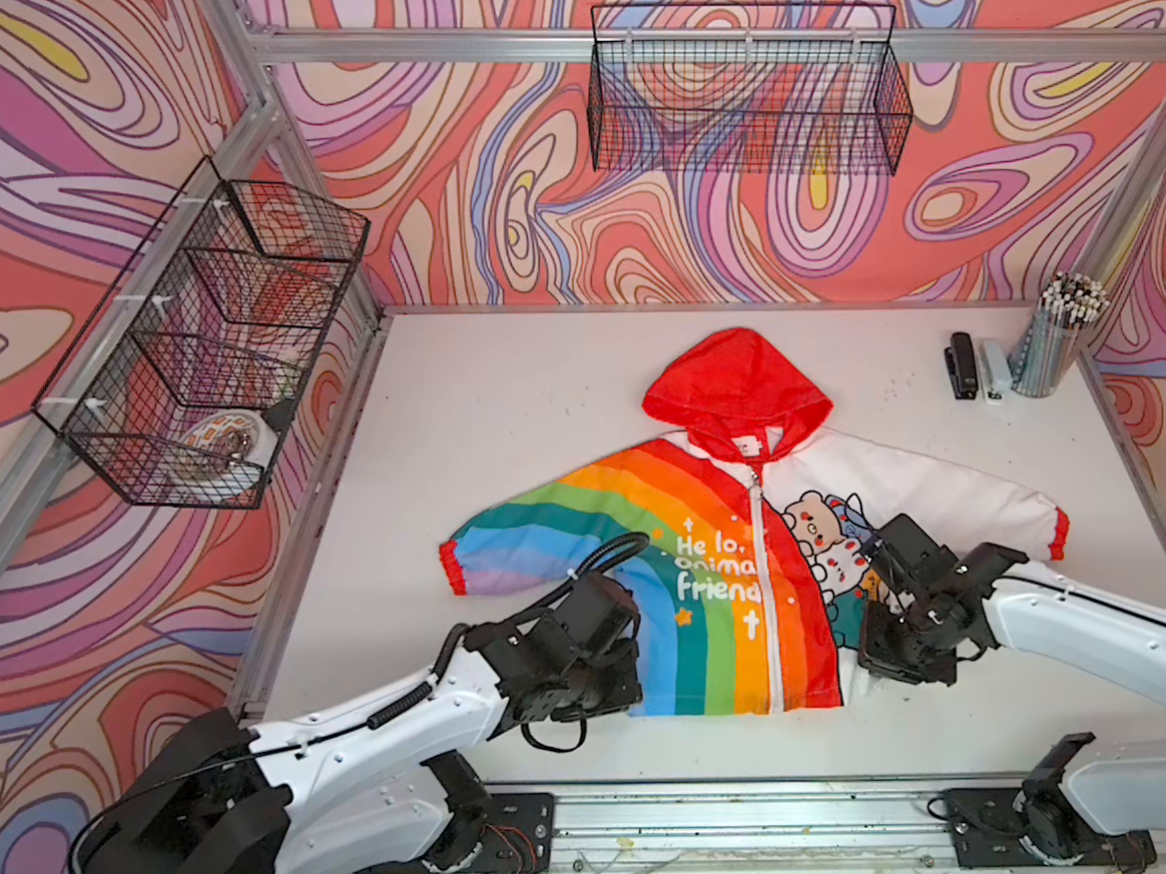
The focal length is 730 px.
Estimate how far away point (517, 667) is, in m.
0.602
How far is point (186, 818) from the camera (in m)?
0.452
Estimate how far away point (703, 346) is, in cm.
114.1
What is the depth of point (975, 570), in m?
0.652
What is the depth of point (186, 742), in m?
0.441
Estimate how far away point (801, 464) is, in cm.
102.1
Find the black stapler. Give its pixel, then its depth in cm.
(960, 356), 111.4 cm
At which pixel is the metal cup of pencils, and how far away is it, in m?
(1041, 350), 1.047 m
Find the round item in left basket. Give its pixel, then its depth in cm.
(229, 447), 72.0 cm
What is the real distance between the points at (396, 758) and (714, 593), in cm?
44.5
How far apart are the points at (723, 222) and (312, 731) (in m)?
0.875
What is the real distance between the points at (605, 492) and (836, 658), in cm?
35.5
